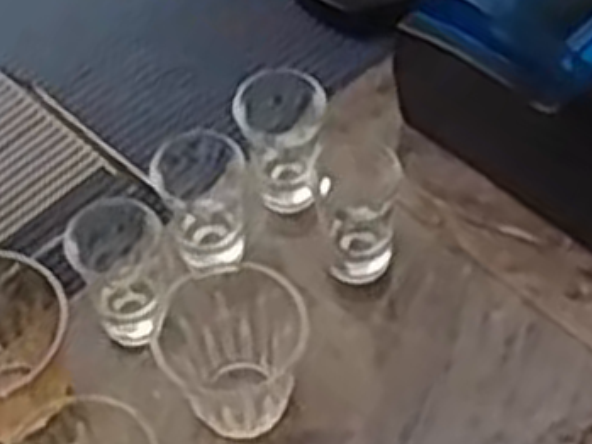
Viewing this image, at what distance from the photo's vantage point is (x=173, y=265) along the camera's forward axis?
2.204ft

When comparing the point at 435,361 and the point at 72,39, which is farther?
the point at 72,39

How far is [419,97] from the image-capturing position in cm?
71.0

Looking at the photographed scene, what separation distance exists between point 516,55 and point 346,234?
0.121 meters

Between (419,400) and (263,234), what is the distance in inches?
4.98

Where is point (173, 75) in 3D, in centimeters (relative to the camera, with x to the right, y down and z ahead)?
(-7.4, -8.8, 80.6)

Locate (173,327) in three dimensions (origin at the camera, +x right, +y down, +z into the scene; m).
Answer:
(-0.058, 0.050, 0.639)

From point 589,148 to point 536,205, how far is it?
7.0 cm

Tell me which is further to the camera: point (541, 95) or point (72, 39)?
point (72, 39)

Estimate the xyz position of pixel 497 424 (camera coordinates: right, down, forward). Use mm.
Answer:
(93, 93, 630)

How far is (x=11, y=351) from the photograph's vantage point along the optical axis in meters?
0.644

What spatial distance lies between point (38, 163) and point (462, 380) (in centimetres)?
23.5

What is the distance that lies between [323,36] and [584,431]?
0.278 m

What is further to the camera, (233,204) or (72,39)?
(72,39)

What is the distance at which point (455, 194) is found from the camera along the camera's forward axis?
706 millimetres

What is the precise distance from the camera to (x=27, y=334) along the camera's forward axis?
0.643 meters

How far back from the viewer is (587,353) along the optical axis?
0.651 meters

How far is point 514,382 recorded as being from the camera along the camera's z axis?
0.641 meters

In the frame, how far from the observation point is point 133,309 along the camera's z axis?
2.167 ft

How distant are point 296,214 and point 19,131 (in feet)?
0.487

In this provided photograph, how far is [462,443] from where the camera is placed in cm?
62.7
